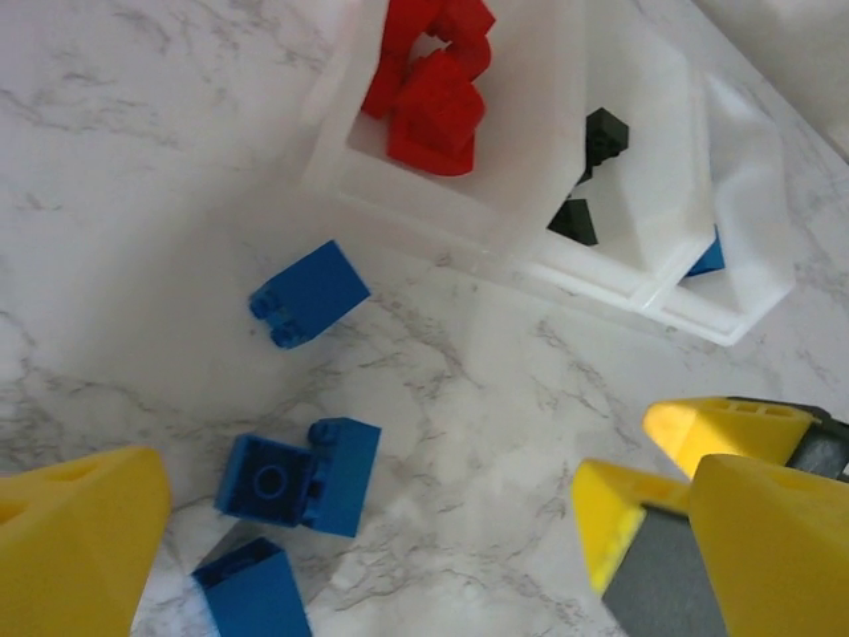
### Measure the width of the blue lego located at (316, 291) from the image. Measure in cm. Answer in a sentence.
From the image, the width of the blue lego located at (316, 291) is estimated at 3.1 cm.

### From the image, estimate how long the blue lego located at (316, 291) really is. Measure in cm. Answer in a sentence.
The longest visible dimension of the blue lego located at (316, 291) is 4.7 cm.

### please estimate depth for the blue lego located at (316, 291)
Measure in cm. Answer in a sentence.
The range from the camera to the blue lego located at (316, 291) is 23.1 cm.

